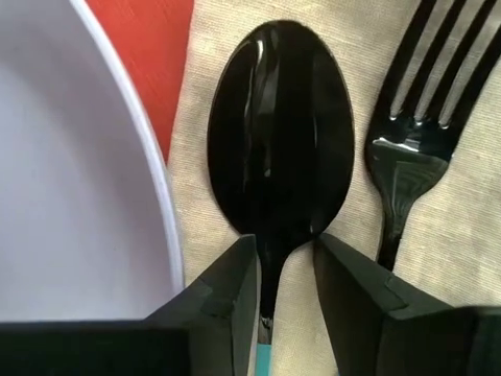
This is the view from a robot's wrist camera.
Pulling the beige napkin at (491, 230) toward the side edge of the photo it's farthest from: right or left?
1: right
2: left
2: left

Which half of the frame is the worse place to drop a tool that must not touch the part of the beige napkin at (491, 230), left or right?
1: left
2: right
2: right

